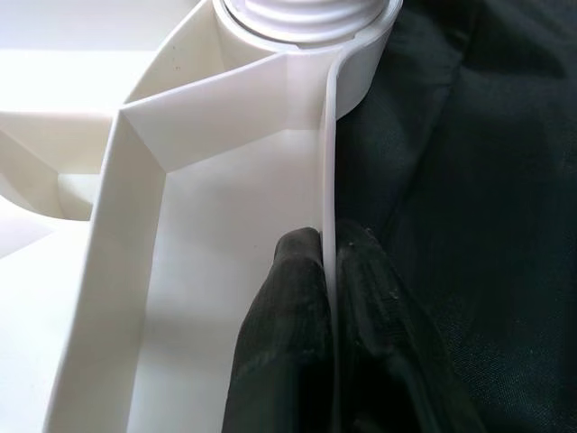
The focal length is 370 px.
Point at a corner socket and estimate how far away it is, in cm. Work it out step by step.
Position in the image: (306, 22)
Edges: (239, 22), (370, 22)
Span in pixels = 370 - 239 = 131 px
Actual span: about 4.5 cm
Distance = focal length * actual span / span in pixels = 370 * 4.5 / 131 = 12.7 cm
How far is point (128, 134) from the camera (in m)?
0.120
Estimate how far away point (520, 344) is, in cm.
11.1
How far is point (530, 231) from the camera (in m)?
0.129
